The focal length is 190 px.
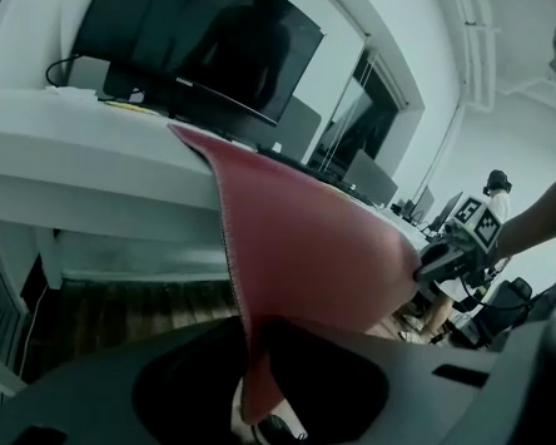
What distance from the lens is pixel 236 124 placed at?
62.8 cm

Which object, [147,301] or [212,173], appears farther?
[147,301]

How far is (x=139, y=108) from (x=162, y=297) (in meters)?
0.776

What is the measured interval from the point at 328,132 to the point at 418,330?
224.5cm

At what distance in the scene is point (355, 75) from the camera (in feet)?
3.642

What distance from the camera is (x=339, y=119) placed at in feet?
4.175

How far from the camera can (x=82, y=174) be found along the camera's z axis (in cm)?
6.4

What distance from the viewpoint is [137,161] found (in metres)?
0.078

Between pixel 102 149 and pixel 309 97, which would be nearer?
pixel 102 149

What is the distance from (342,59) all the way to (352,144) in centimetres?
68.8

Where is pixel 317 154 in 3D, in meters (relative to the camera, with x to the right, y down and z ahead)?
(0.290, -0.490, 1.334)

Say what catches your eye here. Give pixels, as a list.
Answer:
- mat [298,241]

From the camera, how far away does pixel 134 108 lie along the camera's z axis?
1.071 ft

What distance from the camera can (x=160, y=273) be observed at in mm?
786

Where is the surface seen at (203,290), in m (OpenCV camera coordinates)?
(-0.385, 0.356, 0.906)

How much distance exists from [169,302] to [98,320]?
12.61 inches

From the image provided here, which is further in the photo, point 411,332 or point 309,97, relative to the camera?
point 411,332

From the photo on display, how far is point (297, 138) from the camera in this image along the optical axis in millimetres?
796
